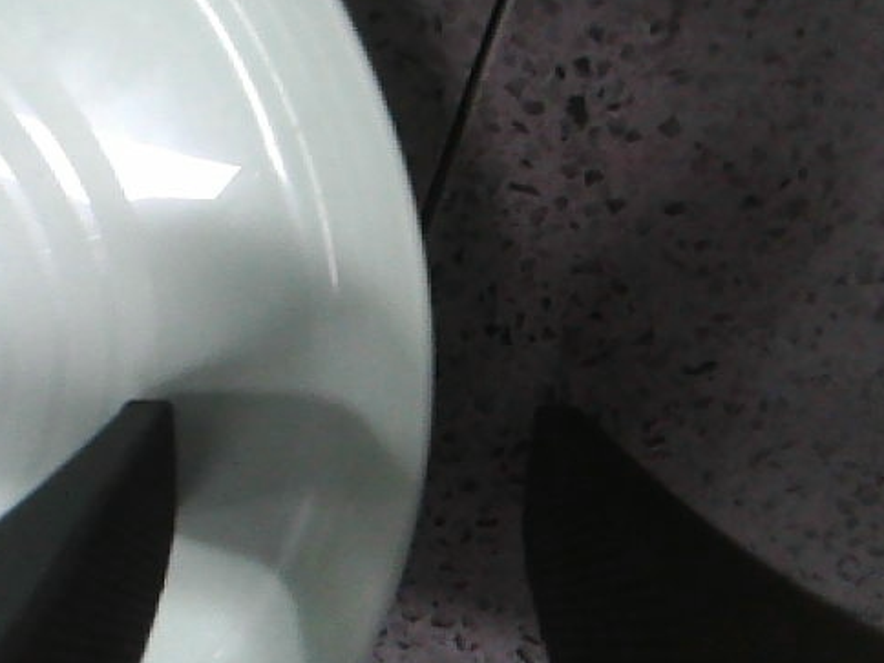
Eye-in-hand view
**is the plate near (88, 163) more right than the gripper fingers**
nope

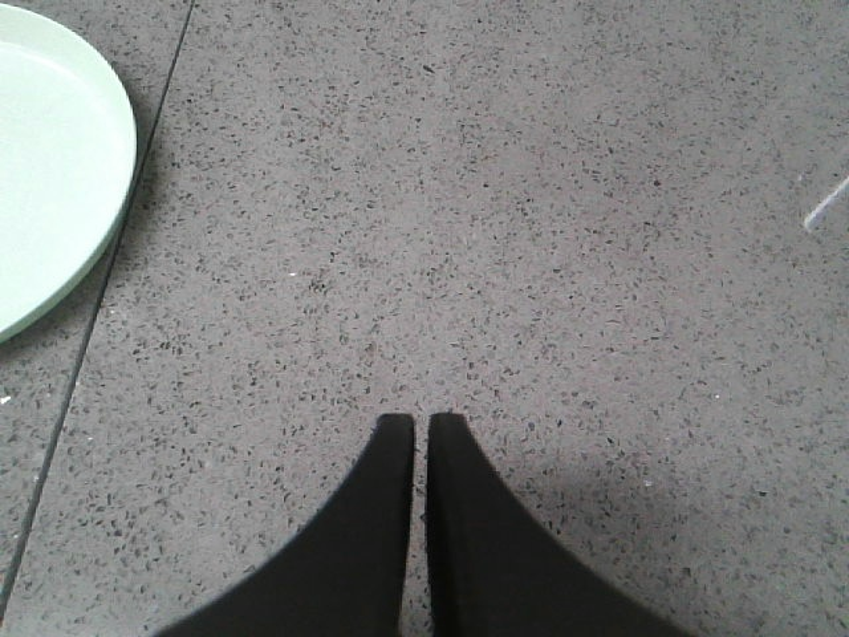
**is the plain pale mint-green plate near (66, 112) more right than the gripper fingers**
nope

